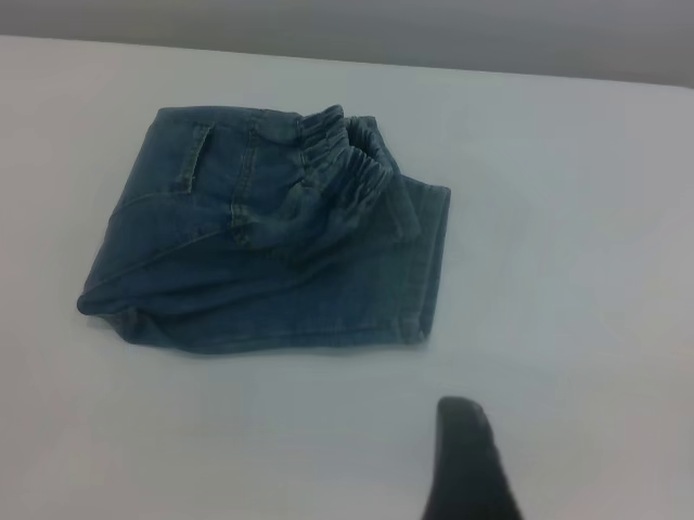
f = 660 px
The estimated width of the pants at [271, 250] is 28.6cm.
